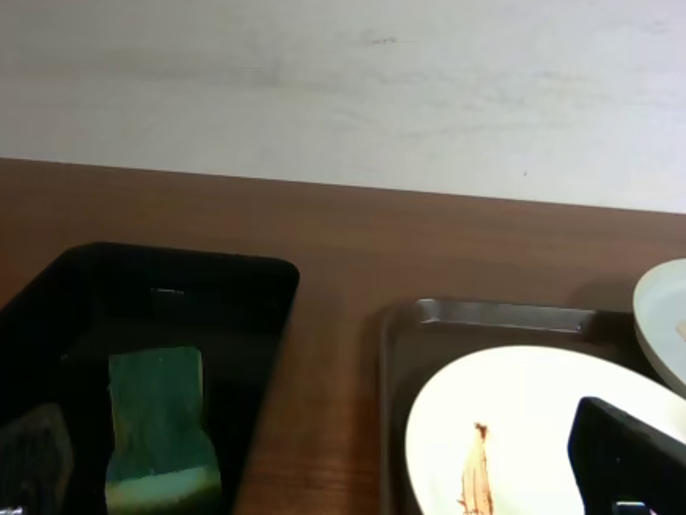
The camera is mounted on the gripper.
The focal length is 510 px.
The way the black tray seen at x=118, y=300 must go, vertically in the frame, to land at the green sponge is down.
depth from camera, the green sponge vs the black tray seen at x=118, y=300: closer
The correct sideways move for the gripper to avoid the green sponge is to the right.
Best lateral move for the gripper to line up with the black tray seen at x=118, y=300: left.
